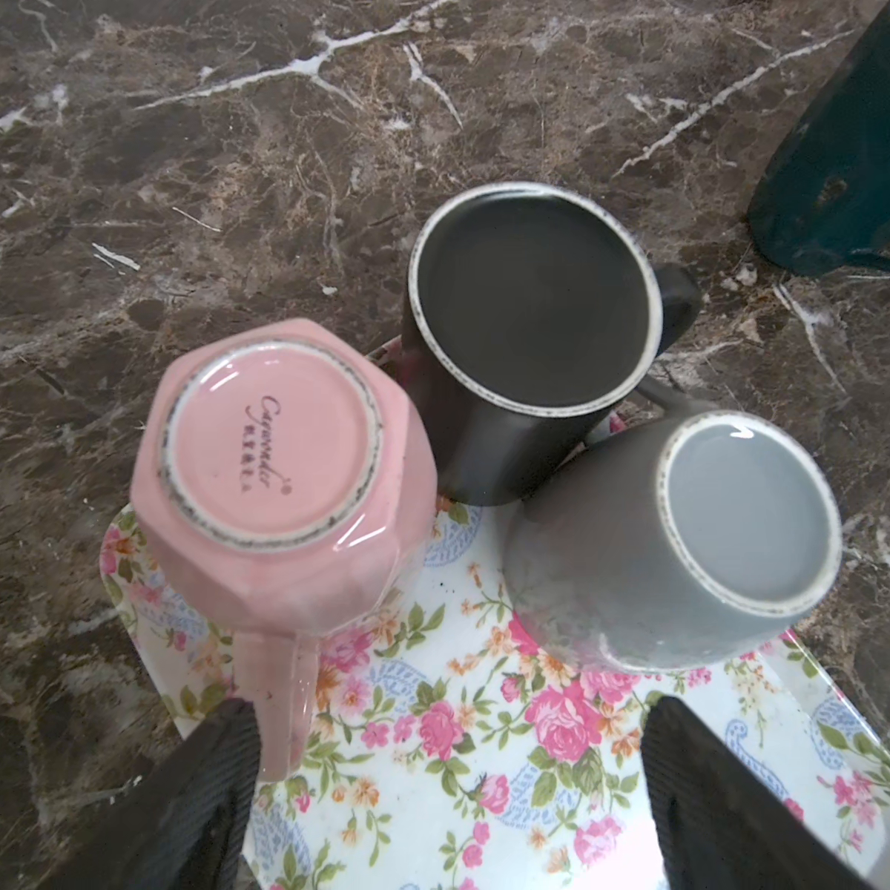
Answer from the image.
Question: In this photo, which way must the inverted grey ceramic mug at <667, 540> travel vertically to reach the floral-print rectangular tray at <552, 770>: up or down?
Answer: down

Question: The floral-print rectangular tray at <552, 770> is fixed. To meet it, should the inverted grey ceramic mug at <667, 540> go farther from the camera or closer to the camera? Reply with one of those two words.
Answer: farther

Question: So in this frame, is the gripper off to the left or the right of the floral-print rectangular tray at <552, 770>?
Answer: left

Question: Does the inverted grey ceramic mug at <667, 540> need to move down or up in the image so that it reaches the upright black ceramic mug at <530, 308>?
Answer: up

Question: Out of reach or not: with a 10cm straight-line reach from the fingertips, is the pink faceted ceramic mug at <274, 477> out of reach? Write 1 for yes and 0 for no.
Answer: 0

